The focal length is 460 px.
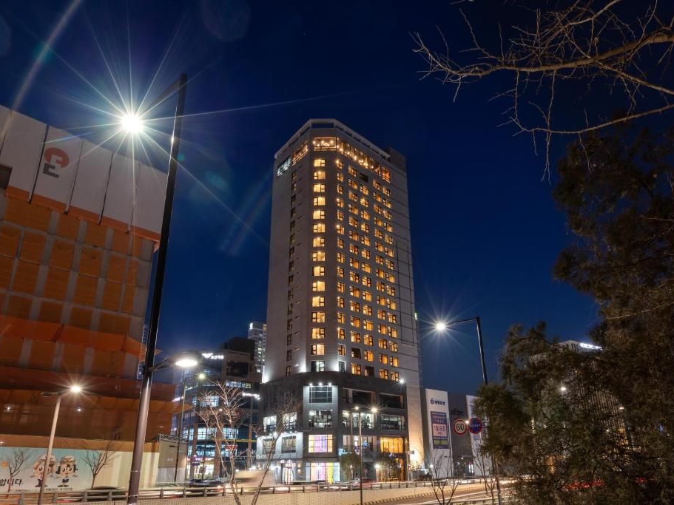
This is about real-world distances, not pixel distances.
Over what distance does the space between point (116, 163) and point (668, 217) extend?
204ft

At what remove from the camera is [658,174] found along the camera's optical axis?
16028mm

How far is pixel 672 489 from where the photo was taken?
38.0ft

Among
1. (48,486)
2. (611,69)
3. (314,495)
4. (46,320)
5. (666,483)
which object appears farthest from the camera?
(46,320)

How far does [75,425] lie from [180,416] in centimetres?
1756

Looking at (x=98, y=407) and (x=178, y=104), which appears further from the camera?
(x=98, y=407)

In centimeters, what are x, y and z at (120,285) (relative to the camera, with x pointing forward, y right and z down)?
(5795, -2696, 406)

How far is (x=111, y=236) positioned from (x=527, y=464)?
183 ft

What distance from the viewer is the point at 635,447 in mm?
13787

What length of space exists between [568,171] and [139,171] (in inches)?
2241

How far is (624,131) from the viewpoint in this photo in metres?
17.0

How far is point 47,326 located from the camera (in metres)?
50.4

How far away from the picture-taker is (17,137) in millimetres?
55340

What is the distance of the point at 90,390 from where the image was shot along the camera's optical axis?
47.9 m

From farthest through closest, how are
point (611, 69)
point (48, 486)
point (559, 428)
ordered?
point (48, 486), point (559, 428), point (611, 69)

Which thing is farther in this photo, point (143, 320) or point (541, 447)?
point (143, 320)

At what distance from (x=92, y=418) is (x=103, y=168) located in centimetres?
3171

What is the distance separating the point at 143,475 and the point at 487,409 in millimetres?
39525

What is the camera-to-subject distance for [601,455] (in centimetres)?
1384

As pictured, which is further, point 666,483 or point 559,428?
point 559,428

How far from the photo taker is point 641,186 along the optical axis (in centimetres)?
1630

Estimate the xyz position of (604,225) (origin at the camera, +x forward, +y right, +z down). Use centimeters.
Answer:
(1752, 1019, -101)

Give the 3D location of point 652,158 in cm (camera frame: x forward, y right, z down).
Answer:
(1642, 1124, -335)
